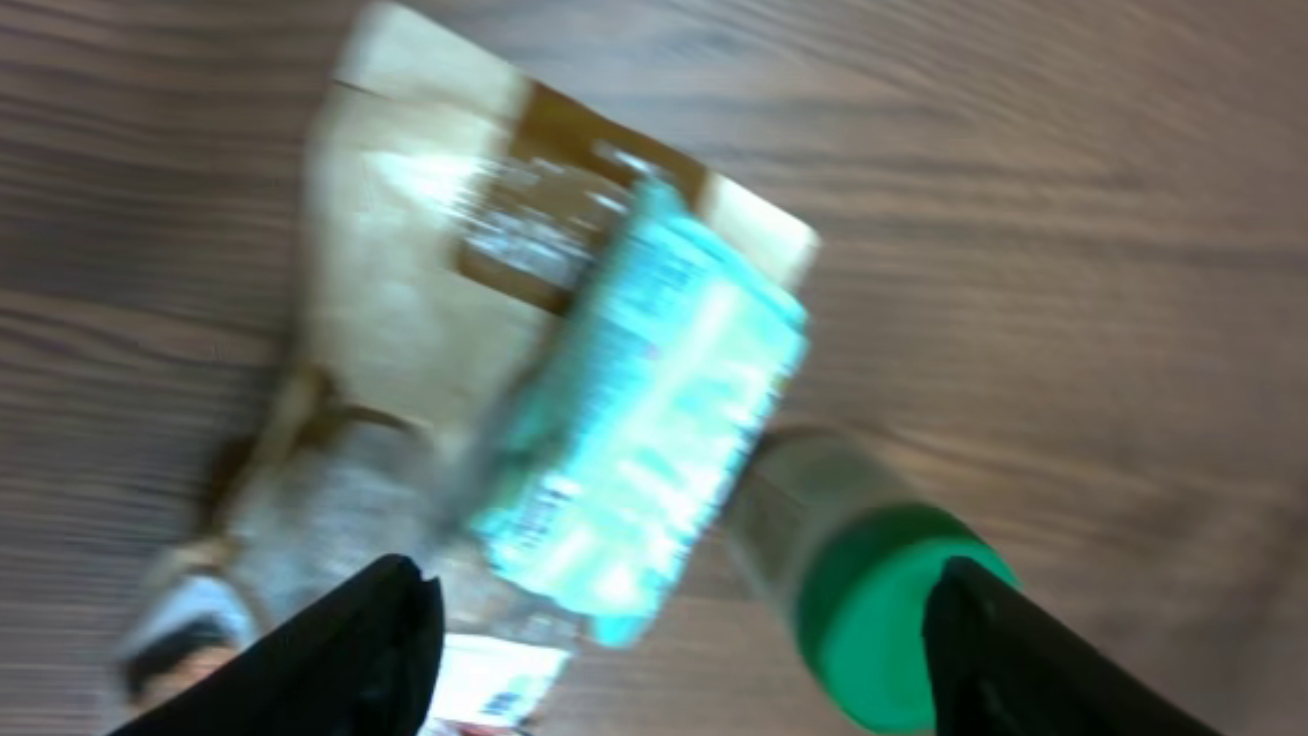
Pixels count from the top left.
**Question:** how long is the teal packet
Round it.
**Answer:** 5 in

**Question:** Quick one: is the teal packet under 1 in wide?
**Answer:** No

